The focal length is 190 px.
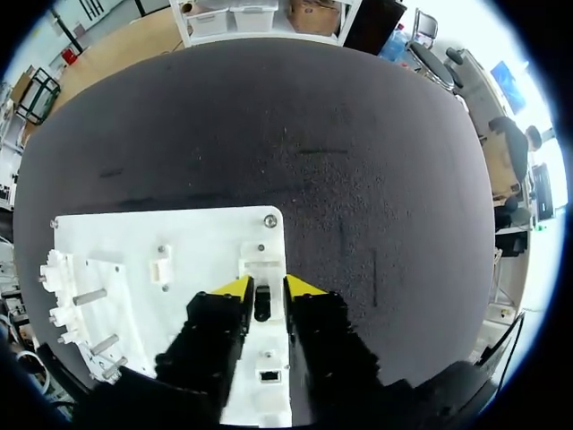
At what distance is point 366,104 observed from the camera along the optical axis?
169mm

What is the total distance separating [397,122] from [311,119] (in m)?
0.110

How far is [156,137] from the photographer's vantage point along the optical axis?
5.73 inches

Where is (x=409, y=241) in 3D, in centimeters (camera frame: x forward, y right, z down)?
(15.4, 13.4, 3.2)

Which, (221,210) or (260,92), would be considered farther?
(260,92)

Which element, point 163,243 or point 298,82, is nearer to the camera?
point 163,243

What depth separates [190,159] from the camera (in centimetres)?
14.6

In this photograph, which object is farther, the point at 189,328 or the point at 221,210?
the point at 221,210

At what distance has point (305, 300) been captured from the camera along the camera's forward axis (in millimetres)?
81

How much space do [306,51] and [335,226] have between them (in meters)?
0.213

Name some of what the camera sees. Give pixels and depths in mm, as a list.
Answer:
- black USB connector [261,303]: 95 mm

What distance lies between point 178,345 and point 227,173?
12.6 cm

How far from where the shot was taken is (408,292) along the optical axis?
0.484ft

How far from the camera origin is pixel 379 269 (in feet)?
0.485

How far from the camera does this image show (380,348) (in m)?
0.138

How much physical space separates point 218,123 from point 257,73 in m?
0.074

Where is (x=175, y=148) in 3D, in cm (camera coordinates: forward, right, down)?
(14.6, -9.0, -5.5)

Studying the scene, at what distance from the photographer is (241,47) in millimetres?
168
